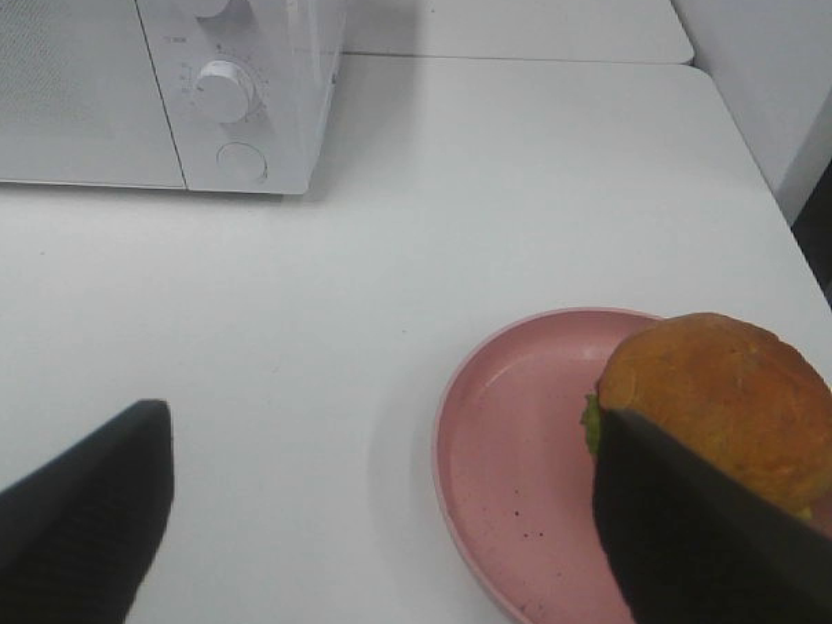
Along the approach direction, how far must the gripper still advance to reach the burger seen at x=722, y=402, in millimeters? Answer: 150mm
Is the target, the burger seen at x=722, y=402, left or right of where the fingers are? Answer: Right
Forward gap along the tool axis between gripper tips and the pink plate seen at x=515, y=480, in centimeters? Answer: 20.3cm
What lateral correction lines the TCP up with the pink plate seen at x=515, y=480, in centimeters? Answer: Right by 7.1cm
